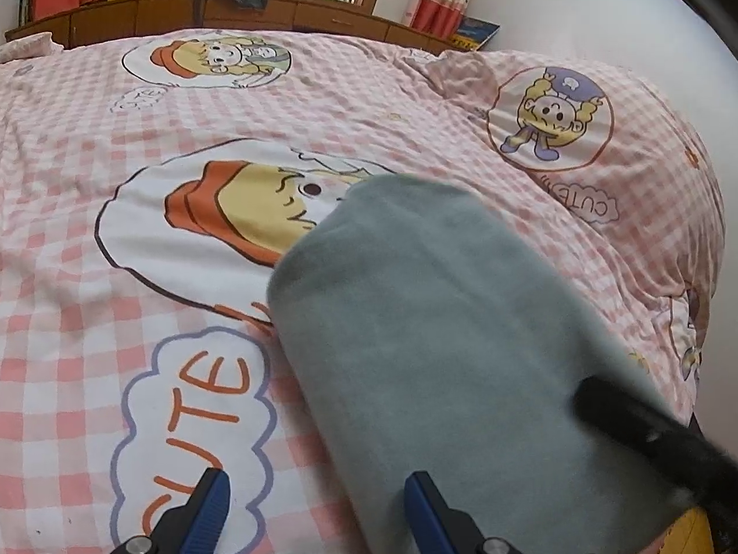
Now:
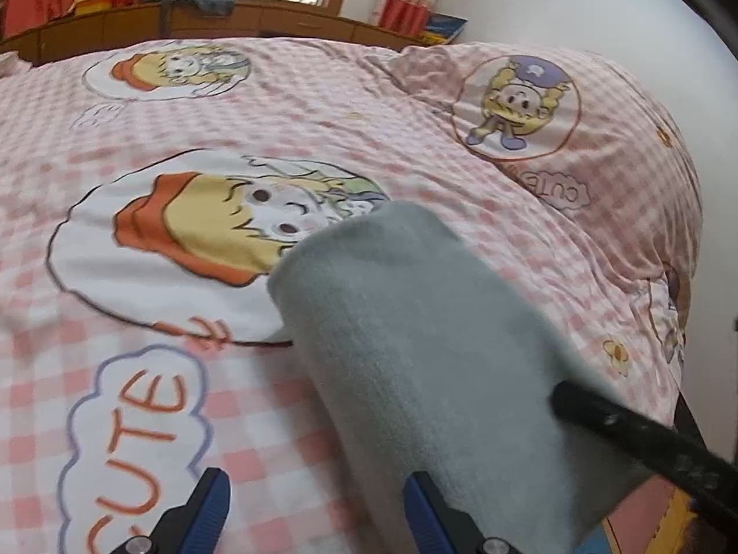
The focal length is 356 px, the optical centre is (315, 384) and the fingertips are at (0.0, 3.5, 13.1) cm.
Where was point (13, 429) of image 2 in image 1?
[60, 403]
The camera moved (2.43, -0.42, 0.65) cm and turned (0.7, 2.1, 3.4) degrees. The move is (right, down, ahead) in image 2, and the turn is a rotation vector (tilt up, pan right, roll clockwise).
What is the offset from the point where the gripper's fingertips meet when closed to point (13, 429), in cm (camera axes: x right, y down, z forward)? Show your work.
Same point in image 1: (60, 403)
Lens distortion: too large to triangulate
Depth by eye ~ 13.6 cm
Right of the camera ~ -15.9 cm
Down from the camera ~ 2.3 cm
From the fingertips = (right, down, depth) - fingertips = (-15.9, 2.3, 13.6) - (0.0, 3.5, 13.1) = (-15.9, -1.2, 0.5) cm
If I closed now, would that point be between the fingertips? no
